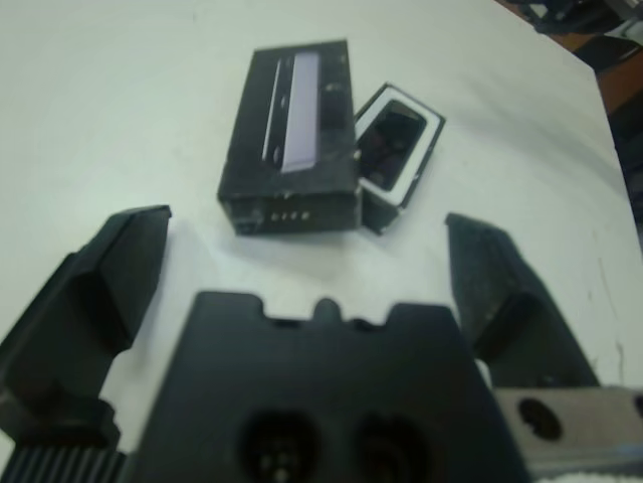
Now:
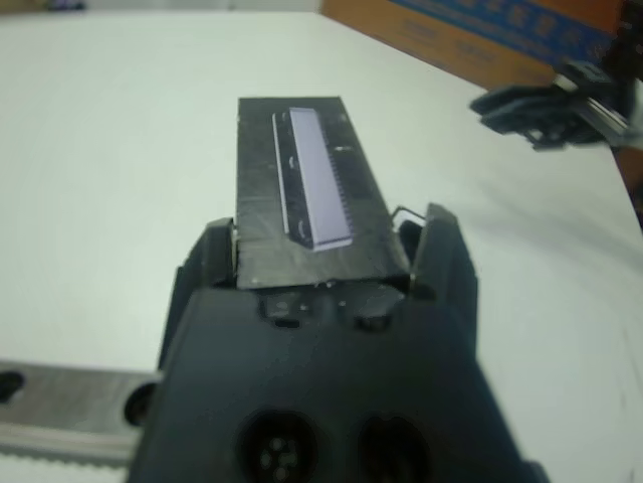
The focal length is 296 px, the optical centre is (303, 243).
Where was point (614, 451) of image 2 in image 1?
[580, 335]
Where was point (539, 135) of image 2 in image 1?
[543, 11]
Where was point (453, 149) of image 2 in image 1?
[445, 42]
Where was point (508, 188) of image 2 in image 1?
[497, 90]
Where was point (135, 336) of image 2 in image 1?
[56, 196]
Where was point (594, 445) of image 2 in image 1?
hidden
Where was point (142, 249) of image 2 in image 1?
[62, 98]
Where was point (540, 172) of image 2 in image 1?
[527, 80]
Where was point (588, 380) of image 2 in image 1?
[557, 271]
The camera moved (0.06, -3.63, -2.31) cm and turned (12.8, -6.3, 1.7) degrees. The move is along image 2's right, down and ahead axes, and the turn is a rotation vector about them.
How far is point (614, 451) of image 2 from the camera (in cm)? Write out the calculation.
In image 1: (580, 335)
Lens distortion: too large to triangulate
Depth by eye ≈ 15.5 cm
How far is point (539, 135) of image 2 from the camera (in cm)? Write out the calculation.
In image 1: (543, 11)
Lens distortion: too large to triangulate
Depth by eye ≈ 24.1 cm
